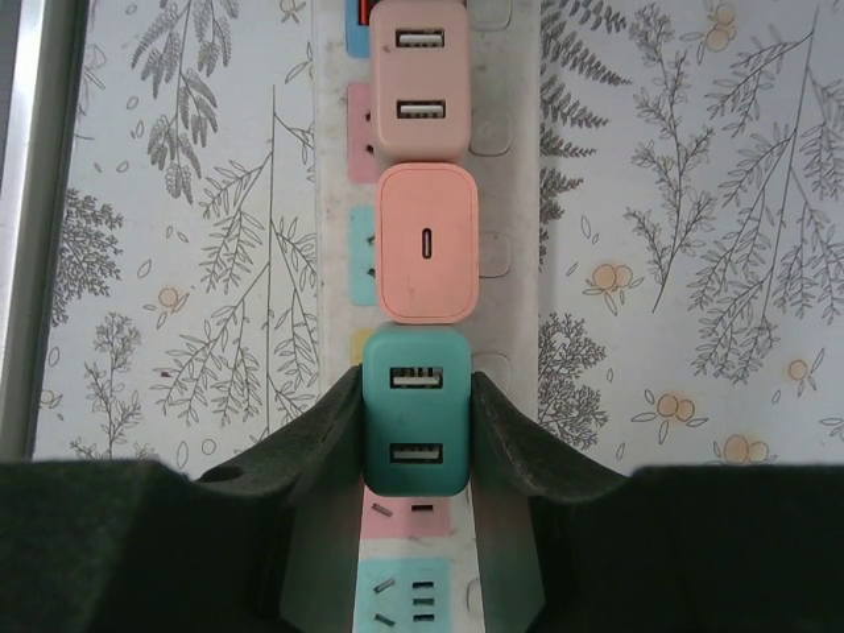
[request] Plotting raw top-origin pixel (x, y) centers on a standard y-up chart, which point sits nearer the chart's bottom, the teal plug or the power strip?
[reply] the power strip
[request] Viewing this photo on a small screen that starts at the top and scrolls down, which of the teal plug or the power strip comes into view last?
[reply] the teal plug
